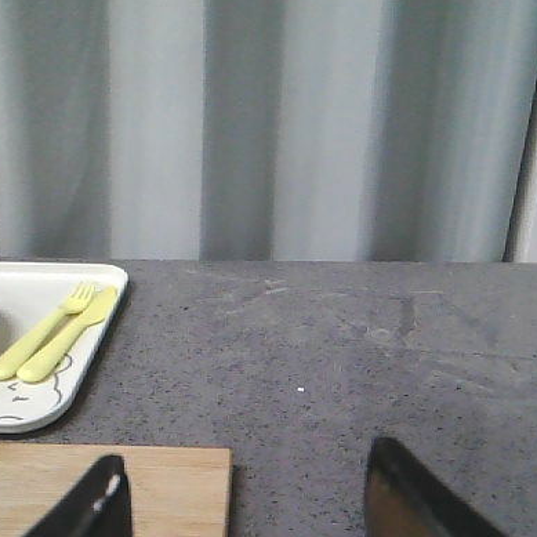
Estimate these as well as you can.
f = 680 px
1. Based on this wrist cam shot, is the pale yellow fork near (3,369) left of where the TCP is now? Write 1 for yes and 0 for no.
1
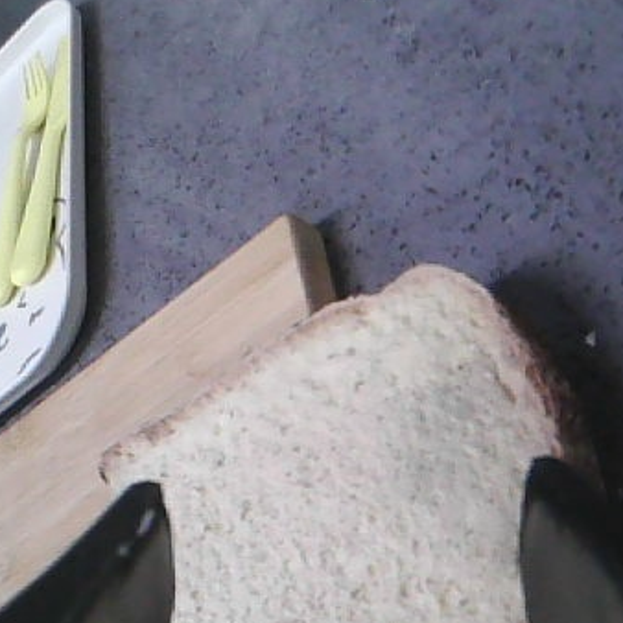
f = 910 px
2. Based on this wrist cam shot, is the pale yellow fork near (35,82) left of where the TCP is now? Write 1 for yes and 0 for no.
1
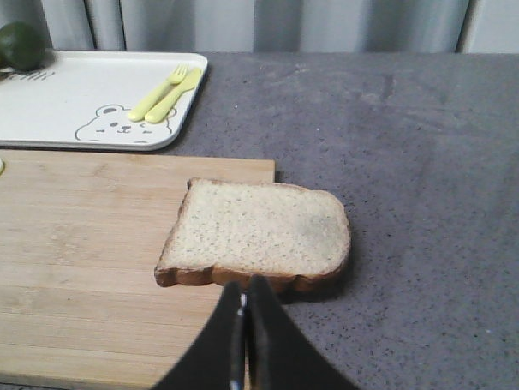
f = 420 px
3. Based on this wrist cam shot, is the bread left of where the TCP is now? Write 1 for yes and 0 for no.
0
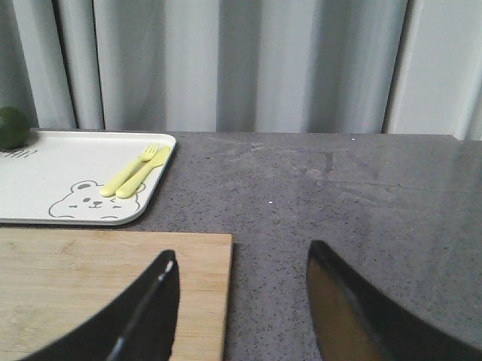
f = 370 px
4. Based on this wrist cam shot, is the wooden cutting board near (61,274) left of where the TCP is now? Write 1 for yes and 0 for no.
1
